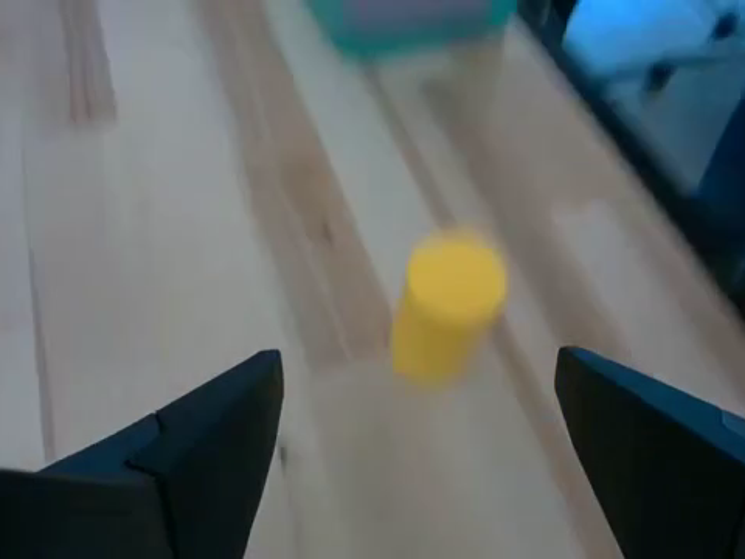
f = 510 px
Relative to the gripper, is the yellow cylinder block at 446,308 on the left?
Nope.

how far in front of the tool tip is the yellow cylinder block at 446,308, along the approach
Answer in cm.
4 centimetres.

